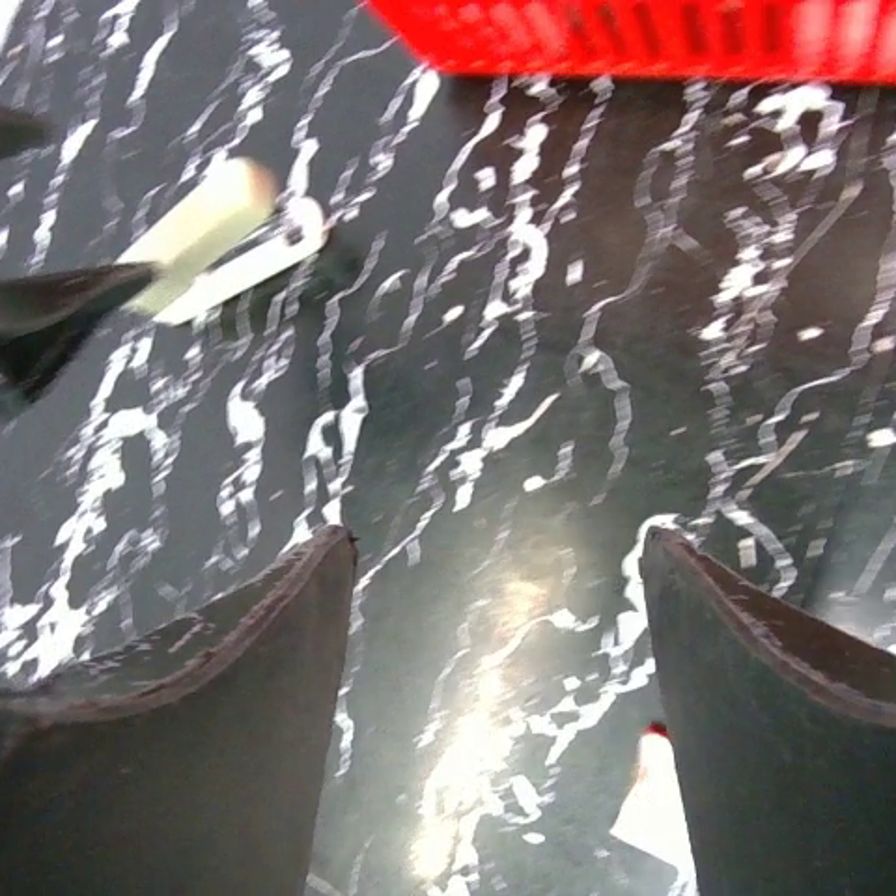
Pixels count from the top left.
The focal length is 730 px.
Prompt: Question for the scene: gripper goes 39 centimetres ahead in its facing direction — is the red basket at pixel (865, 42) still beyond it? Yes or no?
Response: No

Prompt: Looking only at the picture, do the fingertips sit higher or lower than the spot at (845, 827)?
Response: Higher

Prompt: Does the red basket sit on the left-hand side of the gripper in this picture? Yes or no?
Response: No

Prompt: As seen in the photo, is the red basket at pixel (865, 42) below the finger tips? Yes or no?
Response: No

